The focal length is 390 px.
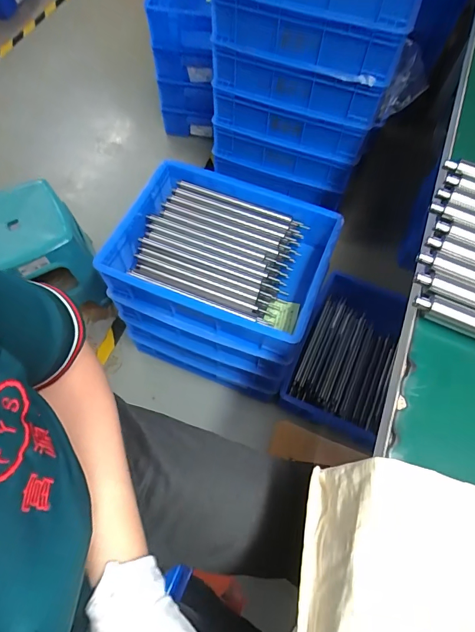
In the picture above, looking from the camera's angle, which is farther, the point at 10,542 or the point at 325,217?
the point at 325,217

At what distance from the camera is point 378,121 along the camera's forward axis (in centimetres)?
114.5

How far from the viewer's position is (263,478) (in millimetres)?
422

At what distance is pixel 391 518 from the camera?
0.868ft

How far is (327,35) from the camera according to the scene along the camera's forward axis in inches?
28.56

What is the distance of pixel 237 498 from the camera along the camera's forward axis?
407 millimetres

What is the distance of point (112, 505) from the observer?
0.940ft

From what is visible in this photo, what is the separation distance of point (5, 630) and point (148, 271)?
0.64 m

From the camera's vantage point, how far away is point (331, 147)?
3.136 ft

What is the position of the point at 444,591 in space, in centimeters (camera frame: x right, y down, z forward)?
(13.1, 17.4, 24.8)

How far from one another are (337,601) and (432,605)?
0.06 metres

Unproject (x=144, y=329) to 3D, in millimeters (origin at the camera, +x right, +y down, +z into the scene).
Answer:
(-215, 31, 906)

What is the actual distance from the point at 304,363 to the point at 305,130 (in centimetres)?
57.7

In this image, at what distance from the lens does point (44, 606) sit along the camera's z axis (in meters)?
0.19

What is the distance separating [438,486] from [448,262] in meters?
0.17

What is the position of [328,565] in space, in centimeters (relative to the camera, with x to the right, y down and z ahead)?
(6.1, 16.7, 26.4)

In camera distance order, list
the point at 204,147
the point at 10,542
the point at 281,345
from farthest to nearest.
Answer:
1. the point at 204,147
2. the point at 281,345
3. the point at 10,542

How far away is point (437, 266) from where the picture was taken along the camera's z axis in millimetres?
322

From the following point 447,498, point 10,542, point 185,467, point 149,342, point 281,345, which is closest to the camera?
point 10,542

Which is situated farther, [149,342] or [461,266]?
[149,342]

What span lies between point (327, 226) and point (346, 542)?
63.9 cm

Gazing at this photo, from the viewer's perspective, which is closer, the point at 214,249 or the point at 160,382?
the point at 214,249

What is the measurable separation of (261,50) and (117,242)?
488 millimetres
